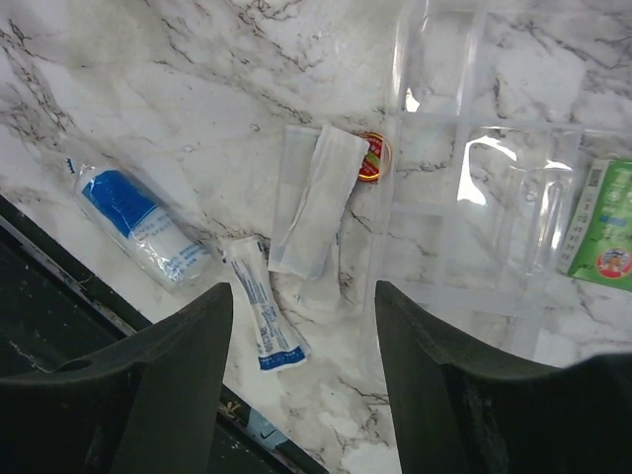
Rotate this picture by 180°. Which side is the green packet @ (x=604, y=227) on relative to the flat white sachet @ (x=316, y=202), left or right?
left

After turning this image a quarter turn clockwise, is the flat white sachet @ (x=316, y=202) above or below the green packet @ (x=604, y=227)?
above

